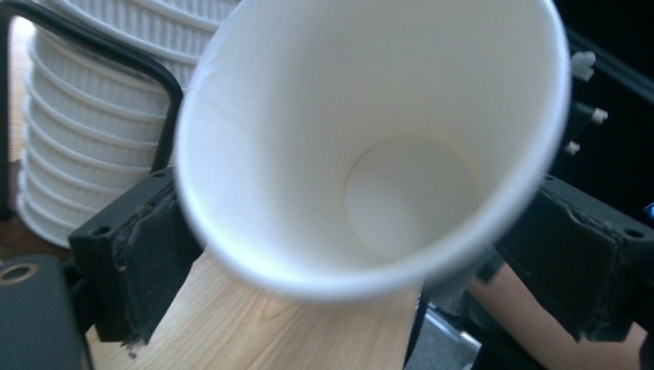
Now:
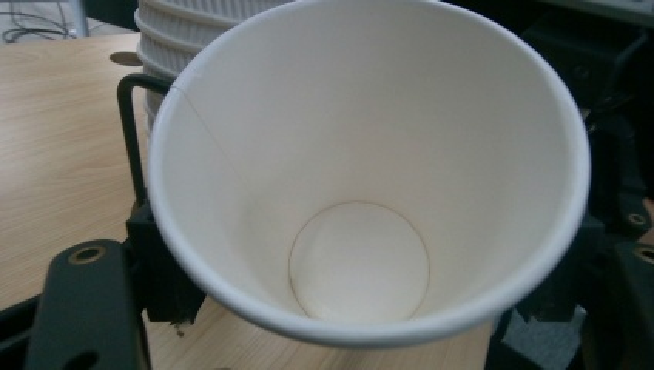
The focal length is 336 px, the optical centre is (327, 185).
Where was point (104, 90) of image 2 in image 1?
out of view
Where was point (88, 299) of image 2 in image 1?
on the gripper
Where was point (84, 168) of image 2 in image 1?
out of view
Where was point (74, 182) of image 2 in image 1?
out of view
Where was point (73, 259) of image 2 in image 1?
on the gripper
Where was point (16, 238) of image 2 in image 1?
out of view
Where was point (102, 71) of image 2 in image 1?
out of view
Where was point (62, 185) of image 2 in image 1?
out of view
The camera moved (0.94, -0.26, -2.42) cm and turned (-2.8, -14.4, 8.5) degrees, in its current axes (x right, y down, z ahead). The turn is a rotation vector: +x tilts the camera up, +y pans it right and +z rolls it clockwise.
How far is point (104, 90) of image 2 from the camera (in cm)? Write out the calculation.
In image 1: out of view, so can't triangulate
Depth ~ 37.2 cm
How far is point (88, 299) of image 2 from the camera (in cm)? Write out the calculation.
In image 1: it moves with the camera, so can't triangulate
Depth ~ 5.9 cm
